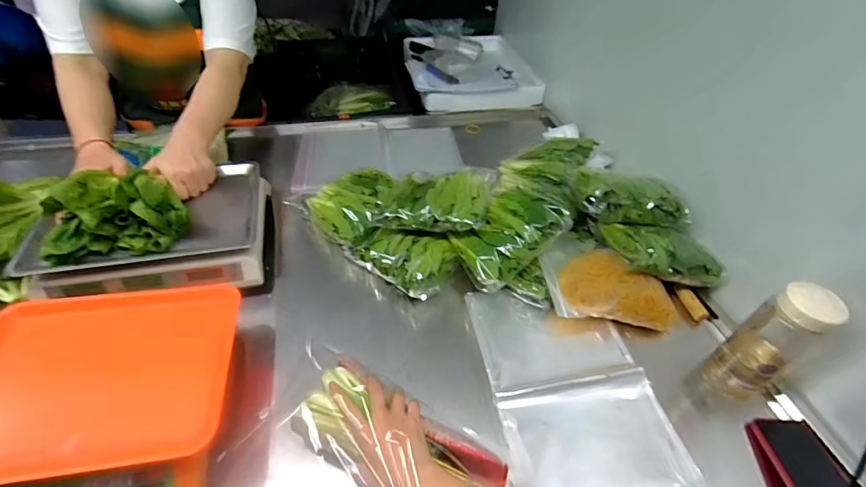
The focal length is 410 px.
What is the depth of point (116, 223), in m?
0.590
